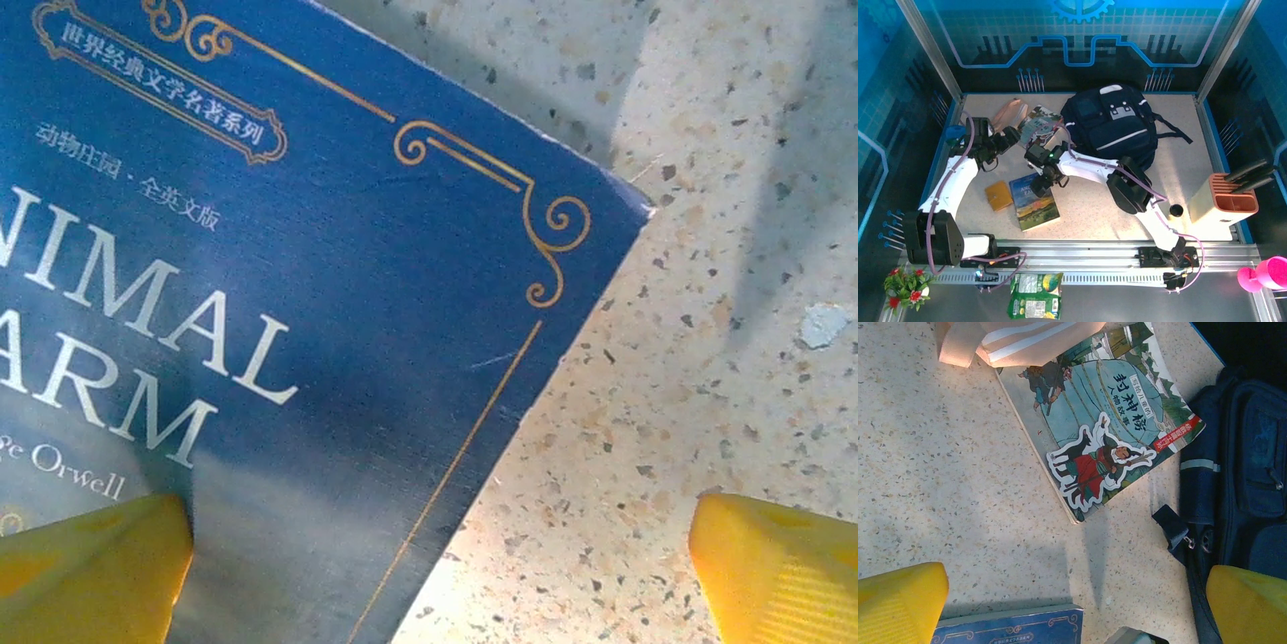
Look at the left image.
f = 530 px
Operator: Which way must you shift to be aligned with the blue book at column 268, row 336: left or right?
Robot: left
